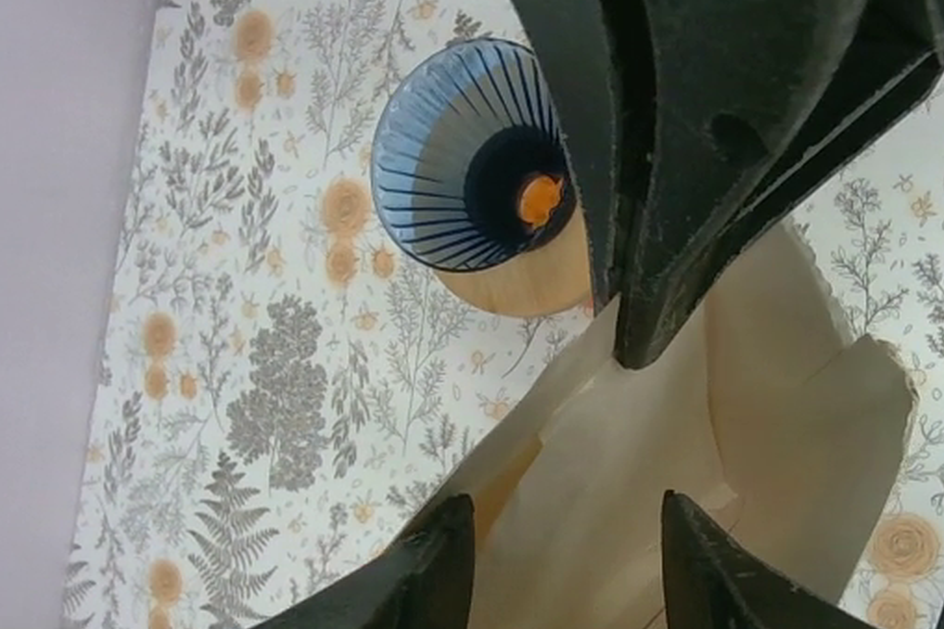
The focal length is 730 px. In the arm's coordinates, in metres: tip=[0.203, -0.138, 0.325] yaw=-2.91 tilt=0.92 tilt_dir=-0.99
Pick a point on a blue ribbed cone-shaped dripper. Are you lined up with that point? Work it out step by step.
Blue ribbed cone-shaped dripper: pixel (457, 156)
Going straight down, the gripper lands at: (783, 442)
Error right in the picture ≈ -0.127 m
Error up in the picture ≈ 0.140 m
Picture right, in the arm's axes = (cos(yaw), sin(yaw)) = (cos(-2.91), sin(-2.91)) = (-0.973, -0.230)
Picture up, in the arm's axes = (-sin(yaw), cos(yaw)) = (0.230, -0.973)
Move = error right × picture right + error up × picture up = -0.127 × (-0.973, -0.230) + 0.140 × (0.230, -0.973) = (0.156, -0.107) m
New position = tip + move = (0.203, -0.138) + (0.156, -0.107) = (0.359, -0.245) m
Distance to move = √(0.156² + (-0.107)²) = 0.189 m
Lined up (within 0.02 m)? 0.189 ≥ 0.02, so no
